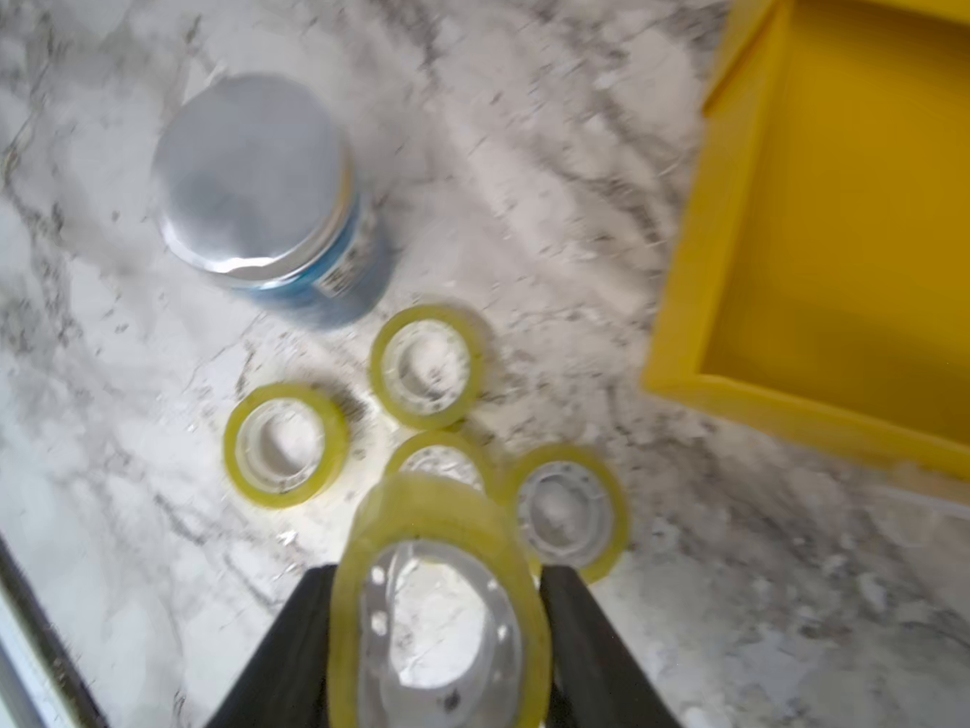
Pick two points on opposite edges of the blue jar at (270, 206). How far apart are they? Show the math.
Actual size ≈ 5.8 cm
Edges: (172, 251), (351, 171)
Size in pixels = √((351 - 172)² + (251 - 171)²) = 196 px
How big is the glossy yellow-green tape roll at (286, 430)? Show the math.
Actual size ≈ 5.0 cm
Edges: (223, 446), (347, 446)
Size in pixels = 347 - 223 = 124 px
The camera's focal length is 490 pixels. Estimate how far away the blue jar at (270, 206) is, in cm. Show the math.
Distance = focal length · actual size / size in pixels = 490 · 5.8 / 196 = 14.5 cm
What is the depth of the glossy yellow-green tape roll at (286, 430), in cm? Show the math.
Distance = focal length · actual size / size in pixels = 490 · 5.0 / 124 = 19.8 cm
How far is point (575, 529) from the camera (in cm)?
19.6
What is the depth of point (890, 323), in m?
0.196
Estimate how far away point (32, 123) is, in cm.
25.7
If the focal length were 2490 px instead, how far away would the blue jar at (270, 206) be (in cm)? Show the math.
Distance = focal length · actual size / size in pixels = 2490 · 5.8 / 196 = 73.7 cm
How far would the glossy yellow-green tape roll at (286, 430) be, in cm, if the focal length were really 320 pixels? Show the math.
Distance = focal length · actual size / size in pixels = 320 · 5.0 / 124 = 12.9 cm
